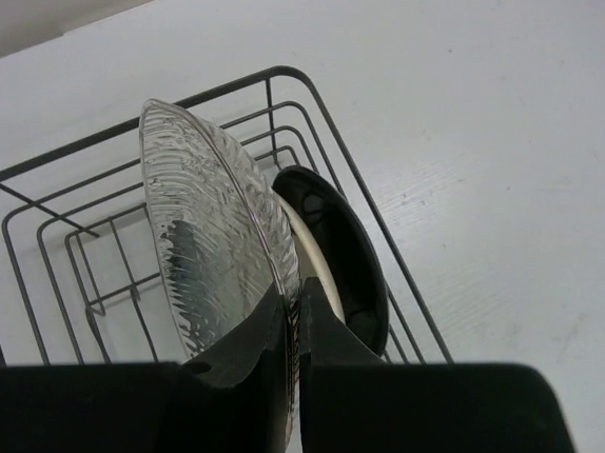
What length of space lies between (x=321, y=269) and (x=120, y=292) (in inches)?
8.81

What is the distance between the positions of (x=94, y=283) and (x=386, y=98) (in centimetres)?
32.3

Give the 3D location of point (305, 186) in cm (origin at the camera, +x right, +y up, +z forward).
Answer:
(0.2, 2.5, 26.6)

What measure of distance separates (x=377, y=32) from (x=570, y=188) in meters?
0.25

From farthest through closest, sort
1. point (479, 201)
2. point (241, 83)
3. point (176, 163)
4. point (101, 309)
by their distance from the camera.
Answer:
point (479, 201) > point (101, 309) > point (241, 83) > point (176, 163)

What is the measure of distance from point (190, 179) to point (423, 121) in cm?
28.8

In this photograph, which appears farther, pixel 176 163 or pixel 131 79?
pixel 131 79

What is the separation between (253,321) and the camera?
0.10 metres

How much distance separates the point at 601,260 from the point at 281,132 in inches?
12.84

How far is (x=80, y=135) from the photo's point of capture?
1.312ft

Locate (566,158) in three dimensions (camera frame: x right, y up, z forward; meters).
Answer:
(0.261, 0.067, 0.402)

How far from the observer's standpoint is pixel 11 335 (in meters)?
0.36

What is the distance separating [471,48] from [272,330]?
43.2 centimetres

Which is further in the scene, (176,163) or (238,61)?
(238,61)

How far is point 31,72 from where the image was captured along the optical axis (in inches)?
16.24

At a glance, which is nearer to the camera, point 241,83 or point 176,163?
point 176,163

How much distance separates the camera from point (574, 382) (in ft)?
1.17

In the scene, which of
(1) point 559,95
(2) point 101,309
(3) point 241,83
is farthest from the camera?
(1) point 559,95

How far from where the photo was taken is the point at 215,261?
196mm

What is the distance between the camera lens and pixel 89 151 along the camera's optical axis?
39.6 centimetres

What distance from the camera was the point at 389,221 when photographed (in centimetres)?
38.5

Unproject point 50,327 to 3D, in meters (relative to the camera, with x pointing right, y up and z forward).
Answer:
(-0.218, -0.087, 0.361)

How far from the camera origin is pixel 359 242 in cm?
23.9
